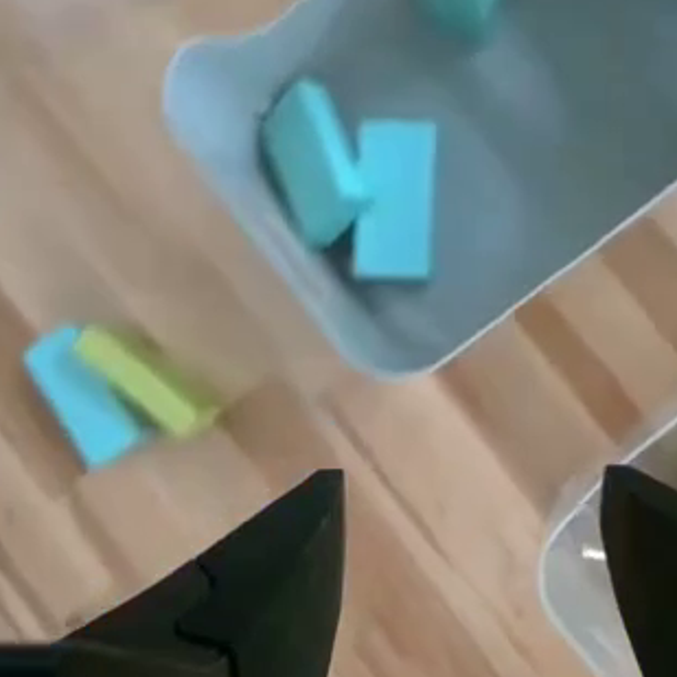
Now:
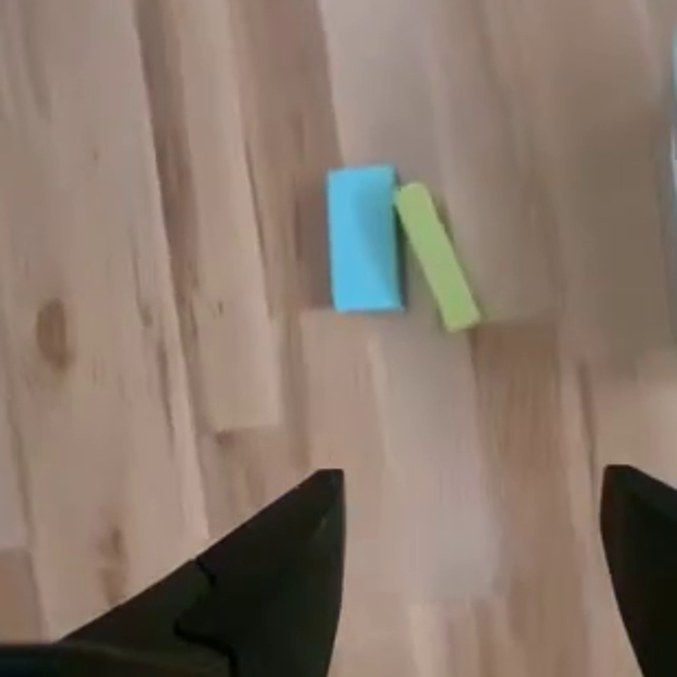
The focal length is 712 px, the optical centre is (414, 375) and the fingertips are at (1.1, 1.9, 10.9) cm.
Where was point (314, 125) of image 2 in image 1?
[2, 321]
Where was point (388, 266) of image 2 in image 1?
[113, 405]
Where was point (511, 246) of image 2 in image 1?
[210, 331]
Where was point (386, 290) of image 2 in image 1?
[123, 427]
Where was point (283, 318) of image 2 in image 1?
[68, 493]
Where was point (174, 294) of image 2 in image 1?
out of view
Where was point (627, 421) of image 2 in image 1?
[386, 422]
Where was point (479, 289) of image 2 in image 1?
[204, 382]
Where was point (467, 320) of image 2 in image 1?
[190, 421]
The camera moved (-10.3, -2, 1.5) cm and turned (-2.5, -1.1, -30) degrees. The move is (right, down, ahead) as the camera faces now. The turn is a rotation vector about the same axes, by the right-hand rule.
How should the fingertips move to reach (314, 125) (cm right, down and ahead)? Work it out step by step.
Same point in image 1: (2, 321)
Lens distortion: small
With the camera's turn undone = (2, 321) rotated by (2.5, 1.1, 30) degrees = (105, 96)
Disparity in x = 105 - 314 = -209 px
Pixels from centre = 105 - 414 = -309 px
Depth = (focal length * move right - pixels from centre * move ahead) / disparity = (712 * (-10.3) - (-309) * 1.5) / (-209) = (-7333.6 - (-463.5)) / (-209) = -6870.1 / (-209) = 32.9 cm
Right of the camera = (x - centre x) * depth / focal length = (314 - 414) * 32.9 / 712 = -4.6 cm
Down from the camera = (y - centre y) * depth / focal length = (125 - 375) * 32.9 / 712 = -11.6 cm
From the fingertips = (right, down, depth) - fingertips = (-4.6, -11.6, 32.9) - (1.1, 1.9, 10.9) = (-5.7, -13.5, 22.0) cm
Between the fingers? no
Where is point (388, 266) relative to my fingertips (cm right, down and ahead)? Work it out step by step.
Same point in image 1: (113, 405)
Lens distortion: small
With the camera's turn undone = (113, 405) rotated by (2.5, 1.1, 30) degrees = (160, 225)
Disparity in x = 160 - 388 = -228 px
Pixels from centre = 160 - 414 = -254 px
Depth = (focal length * move right - pixels from centre * move ahead) / disparity = (712 * (-10.3) - (-254) * 1.5) / (-228) = (-7333.6 - (-381)) / (-228) = -6952.6 / (-228) = 30.5 cm
Right of the camera = (x - centre x) * depth / focal length = (388 - 414) * 30.5 / 712 = -1.1 cm
Down from the camera = (y - centre y) * depth / focal length = (266 - 375) * 30.5 / 712 = -4.7 cm
From the fingertips = (right, down, depth) - fingertips = (-1.1, -4.7, 30.5) - (1.1, 1.9, 10.9) = (-2.2, -6.6, 19.6) cm
Between the fingers? no
